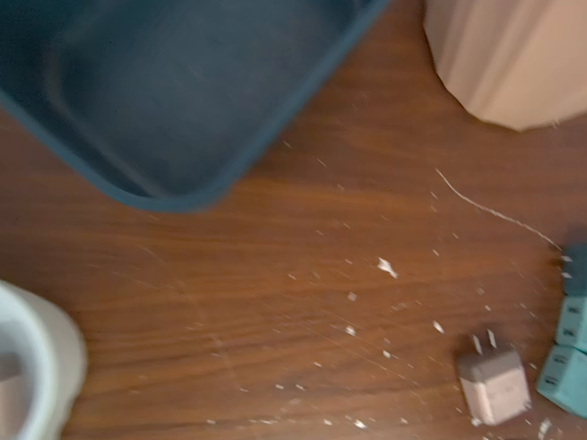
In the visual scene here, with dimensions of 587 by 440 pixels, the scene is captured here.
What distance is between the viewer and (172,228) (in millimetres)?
259

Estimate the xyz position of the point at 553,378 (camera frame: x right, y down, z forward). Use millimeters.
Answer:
(208, 118, 262)

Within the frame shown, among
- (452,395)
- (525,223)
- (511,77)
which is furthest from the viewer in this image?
(525,223)

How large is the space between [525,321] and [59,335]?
33.3 cm

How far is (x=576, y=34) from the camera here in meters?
0.192

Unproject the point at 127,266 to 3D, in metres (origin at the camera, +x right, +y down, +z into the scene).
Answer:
(-0.110, 0.031, 0.252)

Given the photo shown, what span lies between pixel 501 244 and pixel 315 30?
22.0 centimetres

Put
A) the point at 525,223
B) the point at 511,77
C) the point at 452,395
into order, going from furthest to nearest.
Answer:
the point at 525,223 > the point at 452,395 > the point at 511,77

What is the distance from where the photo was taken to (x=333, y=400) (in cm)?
25.6

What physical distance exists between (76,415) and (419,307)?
24.8 centimetres

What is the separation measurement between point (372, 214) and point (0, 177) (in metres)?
0.251

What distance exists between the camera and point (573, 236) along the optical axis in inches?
11.86

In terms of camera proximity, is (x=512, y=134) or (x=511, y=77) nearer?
(x=511, y=77)

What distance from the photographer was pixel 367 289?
27.0cm

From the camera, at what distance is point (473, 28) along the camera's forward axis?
0.238 m

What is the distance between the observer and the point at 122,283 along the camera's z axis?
0.250 m

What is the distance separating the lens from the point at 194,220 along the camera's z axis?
262 mm

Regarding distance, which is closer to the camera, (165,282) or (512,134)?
(165,282)

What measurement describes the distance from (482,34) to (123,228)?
0.265 metres

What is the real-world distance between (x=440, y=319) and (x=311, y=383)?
0.113 meters

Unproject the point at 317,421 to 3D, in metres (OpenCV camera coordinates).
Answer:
(0.018, 0.139, 0.252)

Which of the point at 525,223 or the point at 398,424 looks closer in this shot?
the point at 398,424

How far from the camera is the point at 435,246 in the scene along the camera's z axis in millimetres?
282
